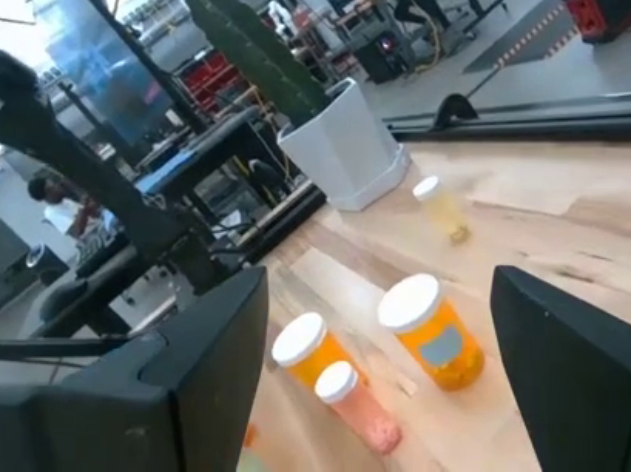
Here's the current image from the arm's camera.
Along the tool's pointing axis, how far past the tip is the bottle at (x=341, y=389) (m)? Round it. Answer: 0.14 m
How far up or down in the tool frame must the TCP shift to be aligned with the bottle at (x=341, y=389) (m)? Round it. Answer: down: 0.16 m
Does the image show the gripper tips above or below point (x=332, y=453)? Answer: above
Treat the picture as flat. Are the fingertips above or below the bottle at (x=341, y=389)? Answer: above
